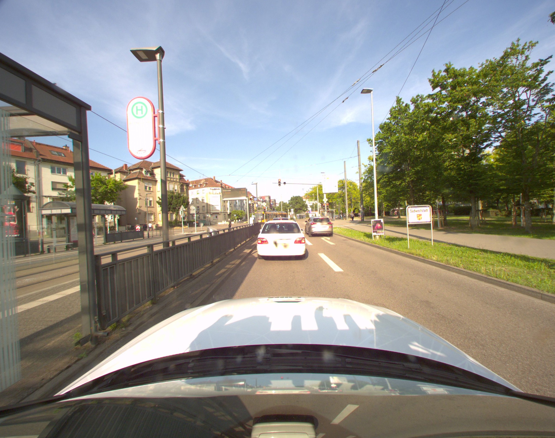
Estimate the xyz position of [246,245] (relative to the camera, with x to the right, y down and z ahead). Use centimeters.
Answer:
(-184, 142, 1090)

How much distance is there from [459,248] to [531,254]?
1.66 metres

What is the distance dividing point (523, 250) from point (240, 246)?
33.3ft

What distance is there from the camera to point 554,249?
648 centimetres

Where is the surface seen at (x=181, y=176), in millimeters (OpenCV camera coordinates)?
(-28171, -11354, 58407)

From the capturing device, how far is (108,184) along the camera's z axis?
33.0m

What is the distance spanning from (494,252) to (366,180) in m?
23.2

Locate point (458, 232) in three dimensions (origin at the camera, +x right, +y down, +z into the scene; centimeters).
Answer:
(1024, 86, 1204)

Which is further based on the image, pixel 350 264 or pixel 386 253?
pixel 386 253

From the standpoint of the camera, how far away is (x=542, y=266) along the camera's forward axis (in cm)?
481

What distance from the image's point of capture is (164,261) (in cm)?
373

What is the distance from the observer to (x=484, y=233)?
1116 cm

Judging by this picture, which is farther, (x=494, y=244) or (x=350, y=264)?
(x=494, y=244)

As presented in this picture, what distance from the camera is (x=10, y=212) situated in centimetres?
163

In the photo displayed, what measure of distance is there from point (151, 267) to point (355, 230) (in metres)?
17.3

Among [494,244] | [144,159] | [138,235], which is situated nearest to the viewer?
[144,159]

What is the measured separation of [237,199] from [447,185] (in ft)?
52.1

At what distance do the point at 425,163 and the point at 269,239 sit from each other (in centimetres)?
1843

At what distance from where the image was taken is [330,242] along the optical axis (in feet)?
40.8

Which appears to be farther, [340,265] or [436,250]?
[436,250]

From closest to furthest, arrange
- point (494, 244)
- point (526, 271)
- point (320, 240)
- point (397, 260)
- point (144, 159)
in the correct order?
point (144, 159), point (526, 271), point (397, 260), point (494, 244), point (320, 240)

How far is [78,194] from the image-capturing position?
7.25 feet

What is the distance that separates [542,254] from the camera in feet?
19.7
